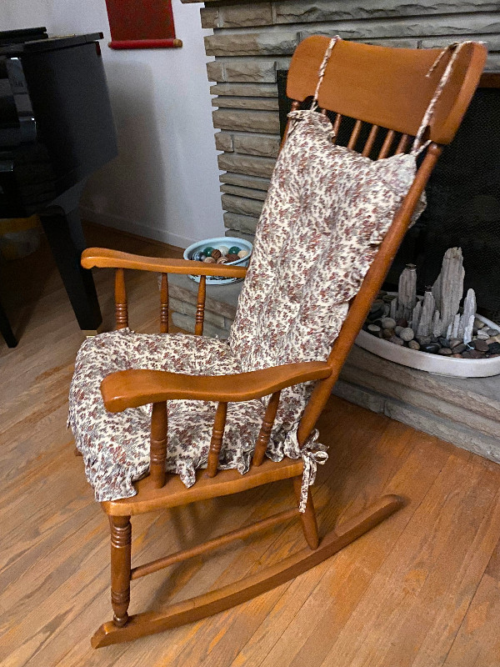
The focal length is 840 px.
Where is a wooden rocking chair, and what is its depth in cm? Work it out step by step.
Location: (394, 120)
Edge pixels: (136, 637), (407, 49)
Span in pixels = √((407 - 136)² + (637 - 49)²) = 647 px
Physical span ≈ 125.4 cm
Depth = focal length × physical span / span in pixels = 840 × 125.4 / 647 = 162.8 cm
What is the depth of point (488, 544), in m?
1.891
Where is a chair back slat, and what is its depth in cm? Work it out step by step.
Location: (387, 84)
Edge pixels: (288, 72), (472, 94)
Span in pixels = √((472 - 288)² + (94 - 72)²) = 185 px
Physical span ≈ 36.4 cm
Depth = focal length × physical span / span in pixels = 840 × 36.4 / 185 = 165.3 cm
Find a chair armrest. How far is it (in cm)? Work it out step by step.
Location: (202, 384)
Edge pixels: (101, 393), (331, 373)
Span in pixels = √((331 - 101)² + (393 - 373)²) = 231 px
Physical span ≈ 40.3 cm
Depth = focal length × physical span / span in pixels = 840 × 40.3 / 231 = 146.5 cm
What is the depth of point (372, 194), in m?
1.554
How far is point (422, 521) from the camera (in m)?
1.960
